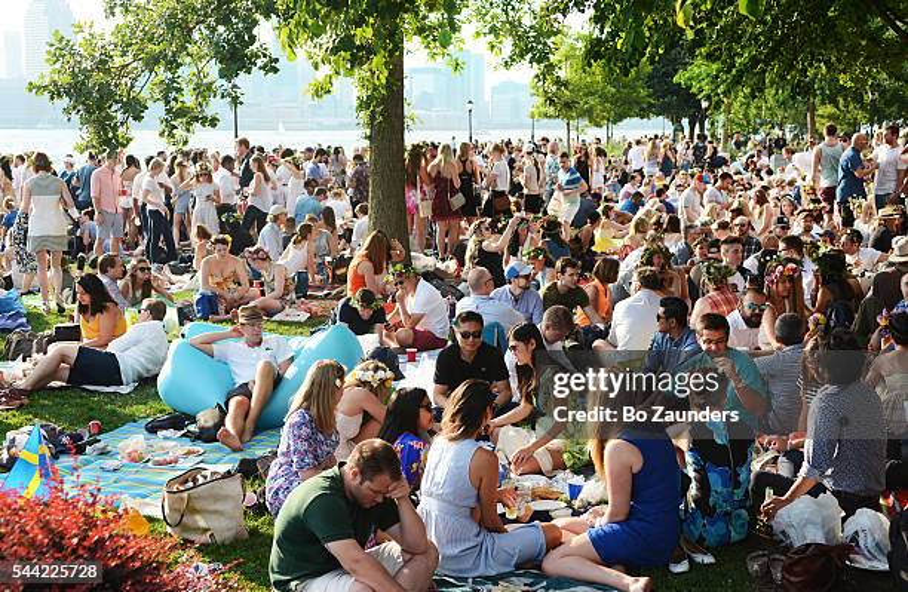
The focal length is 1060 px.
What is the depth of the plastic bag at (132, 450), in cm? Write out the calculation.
Endpoints: (117, 448), (146, 448)
Real size: about 21.8 cm
Apparent size = 146 - 117 = 29 px
Distance from the camera = focal length * real size / apparent size = 1060 * 21.8 / 29 = 796.8 cm
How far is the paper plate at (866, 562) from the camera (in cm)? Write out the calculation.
Endpoints: (850, 559), (889, 568)
Real size: about 22.1 cm
Apparent size = sqrt((889 - 850)^2 + (568 - 559)^2) = 40 px
Distance from the camera = focal length * real size / apparent size = 1060 * 22.1 / 40 = 585.6 cm
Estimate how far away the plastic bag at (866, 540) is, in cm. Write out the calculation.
Endpoints: (866, 508), (866, 570)
Real size: about 34.4 cm
Apparent size = 570 - 508 = 62 px
Distance from the camera = focal length * real size / apparent size = 1060 * 34.4 / 62 = 588.1 cm
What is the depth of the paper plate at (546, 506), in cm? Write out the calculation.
Endpoints: (530, 505), (567, 506)
Real size: about 23.6 cm
Apparent size = sqrt((567 - 530)^2 + (506 - 505)^2) = 37 px
Distance from the camera = focal length * real size / apparent size = 1060 * 23.6 / 37 = 676.1 cm
